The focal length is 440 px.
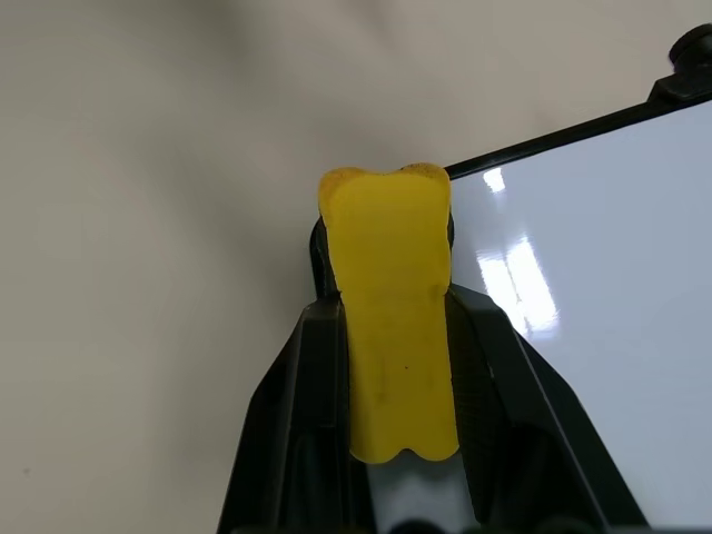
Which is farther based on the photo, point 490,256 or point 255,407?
point 490,256

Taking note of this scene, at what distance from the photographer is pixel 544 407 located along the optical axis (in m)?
0.063

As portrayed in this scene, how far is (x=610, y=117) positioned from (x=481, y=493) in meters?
0.104

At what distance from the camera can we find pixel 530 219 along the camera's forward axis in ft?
0.378

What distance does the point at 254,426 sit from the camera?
0.063m

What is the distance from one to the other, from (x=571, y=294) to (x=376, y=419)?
2.30 inches

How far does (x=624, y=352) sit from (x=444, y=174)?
6.0 cm

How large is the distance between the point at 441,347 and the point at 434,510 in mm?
35

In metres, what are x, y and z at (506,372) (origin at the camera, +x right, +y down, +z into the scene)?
(0.024, 0.016, 0.066)

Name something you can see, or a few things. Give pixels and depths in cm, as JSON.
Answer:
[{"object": "eraser", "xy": [392, 324], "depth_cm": 9.1}]

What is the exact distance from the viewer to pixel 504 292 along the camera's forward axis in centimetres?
11.2

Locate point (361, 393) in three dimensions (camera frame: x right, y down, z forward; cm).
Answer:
(0.2, 2.6, 8.9)

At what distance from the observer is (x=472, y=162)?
0.393ft

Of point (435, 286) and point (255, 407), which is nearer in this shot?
point (255, 407)

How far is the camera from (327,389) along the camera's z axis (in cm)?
6.6

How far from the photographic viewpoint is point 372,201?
3.63 inches

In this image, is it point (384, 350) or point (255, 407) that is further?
point (384, 350)

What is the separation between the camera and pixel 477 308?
82 millimetres
